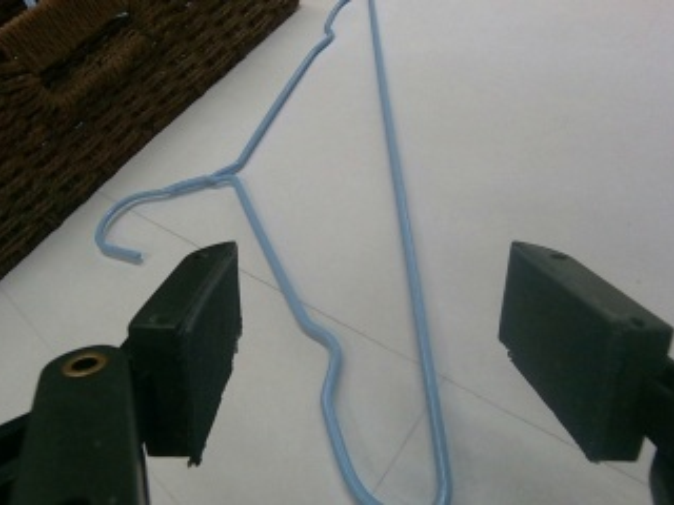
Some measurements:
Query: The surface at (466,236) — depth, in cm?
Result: ~19.8 cm
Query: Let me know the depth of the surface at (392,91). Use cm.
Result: ~28.3 cm
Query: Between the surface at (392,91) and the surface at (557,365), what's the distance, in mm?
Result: ~232 mm
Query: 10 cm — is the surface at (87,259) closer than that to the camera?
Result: no
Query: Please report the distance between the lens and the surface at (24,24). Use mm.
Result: ~269 mm
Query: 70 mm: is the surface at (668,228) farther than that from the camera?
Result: yes
